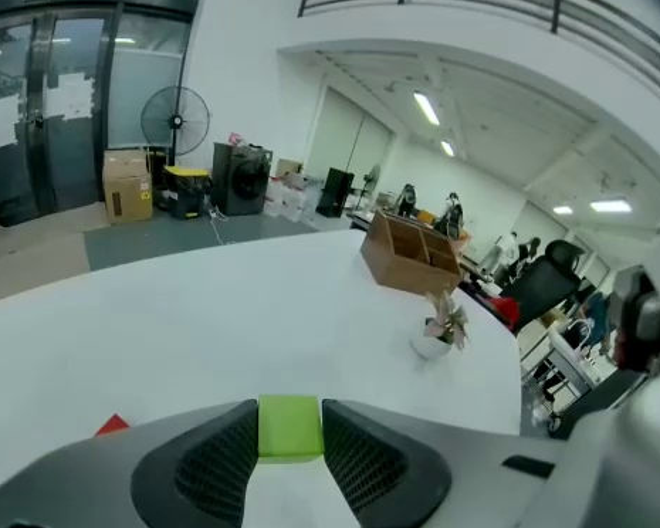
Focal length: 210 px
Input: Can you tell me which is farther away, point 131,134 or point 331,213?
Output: Probably point 331,213.
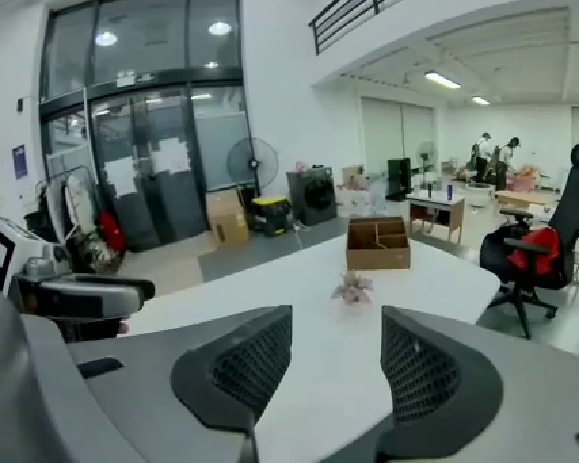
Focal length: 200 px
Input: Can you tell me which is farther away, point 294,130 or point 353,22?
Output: Probably point 294,130.
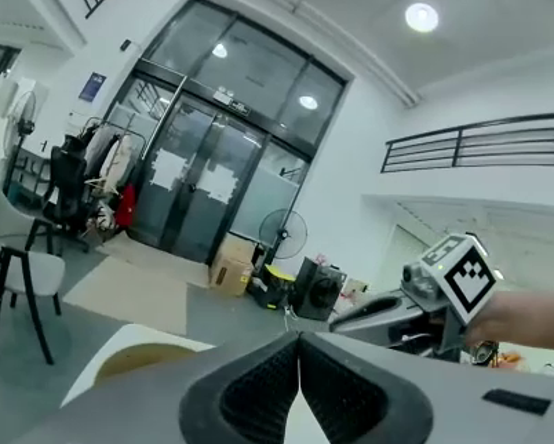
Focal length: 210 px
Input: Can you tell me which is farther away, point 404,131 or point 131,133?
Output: Probably point 404,131.
